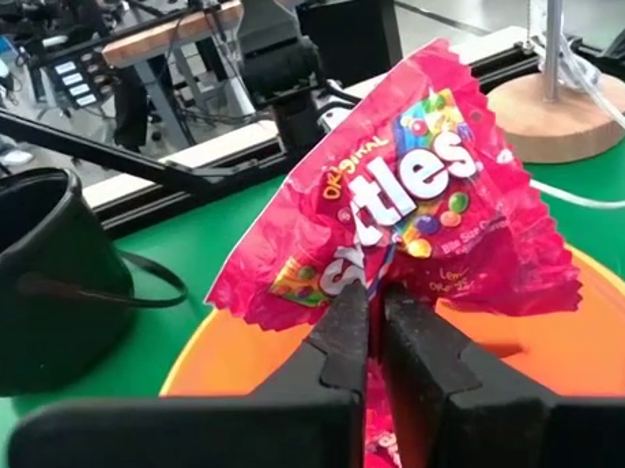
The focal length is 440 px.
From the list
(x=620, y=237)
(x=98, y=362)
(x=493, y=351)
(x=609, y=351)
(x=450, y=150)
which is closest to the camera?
(x=450, y=150)

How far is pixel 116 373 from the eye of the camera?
37.6cm

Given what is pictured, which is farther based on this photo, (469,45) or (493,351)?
(469,45)

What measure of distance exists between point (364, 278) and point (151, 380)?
1.011ft

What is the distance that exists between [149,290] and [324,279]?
373mm

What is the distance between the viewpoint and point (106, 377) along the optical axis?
1.230 ft

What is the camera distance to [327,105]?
531 mm

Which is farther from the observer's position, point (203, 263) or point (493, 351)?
point (203, 263)

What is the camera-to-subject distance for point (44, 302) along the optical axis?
1.065 ft

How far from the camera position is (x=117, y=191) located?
0.61 meters

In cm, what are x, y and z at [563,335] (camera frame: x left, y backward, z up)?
(-10.9, -18.7, -4.4)

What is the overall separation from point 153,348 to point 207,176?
0.750ft

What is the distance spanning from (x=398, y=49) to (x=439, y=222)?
261.8 cm

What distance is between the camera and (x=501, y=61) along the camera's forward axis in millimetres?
583

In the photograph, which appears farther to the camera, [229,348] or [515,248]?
[229,348]

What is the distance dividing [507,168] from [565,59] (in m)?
0.39

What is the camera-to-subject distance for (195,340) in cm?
18.7

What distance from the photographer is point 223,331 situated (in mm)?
198

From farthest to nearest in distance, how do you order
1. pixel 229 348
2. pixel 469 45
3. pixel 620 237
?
pixel 469 45, pixel 620 237, pixel 229 348

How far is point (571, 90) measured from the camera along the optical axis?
1.418ft

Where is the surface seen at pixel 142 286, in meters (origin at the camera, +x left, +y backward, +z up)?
(0.170, -0.451, -0.053)

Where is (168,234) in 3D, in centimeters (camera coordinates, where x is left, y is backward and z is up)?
(16.5, -51.4, -0.1)
